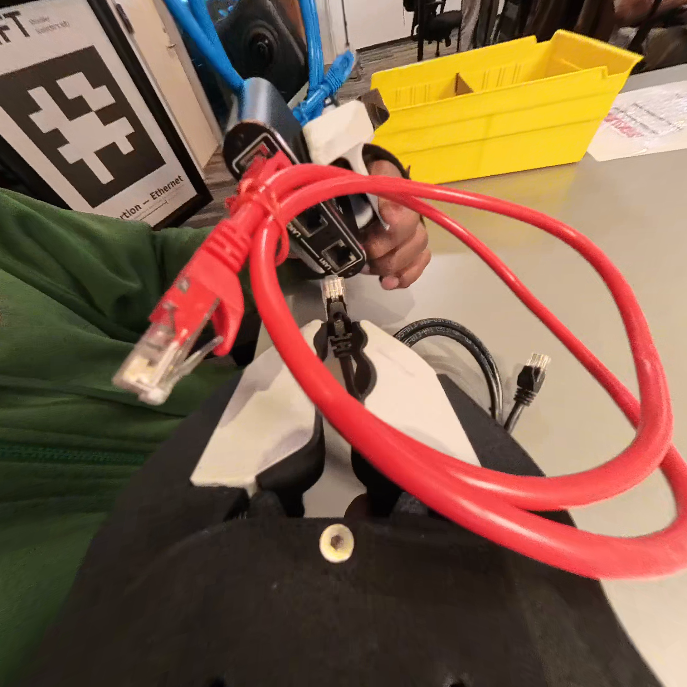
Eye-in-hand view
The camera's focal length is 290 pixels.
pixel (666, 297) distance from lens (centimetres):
25
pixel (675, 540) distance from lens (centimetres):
5
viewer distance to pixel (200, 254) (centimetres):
6
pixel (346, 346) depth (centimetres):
14
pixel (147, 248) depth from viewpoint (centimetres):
33
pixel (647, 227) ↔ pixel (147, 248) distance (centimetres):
54
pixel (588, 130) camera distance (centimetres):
36
